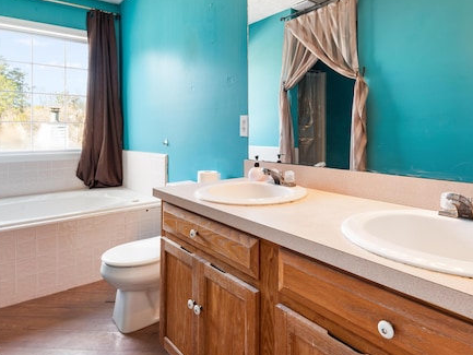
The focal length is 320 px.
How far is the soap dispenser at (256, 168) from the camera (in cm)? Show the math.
Endpoints: (256, 155), (256, 181)
True size ≈ 12.7 cm
Apparent size = 181 − 155 = 26 px
Distance from the camera = focal length × true size / apparent size = 320 × 12.7 / 26 = 156.3 cm
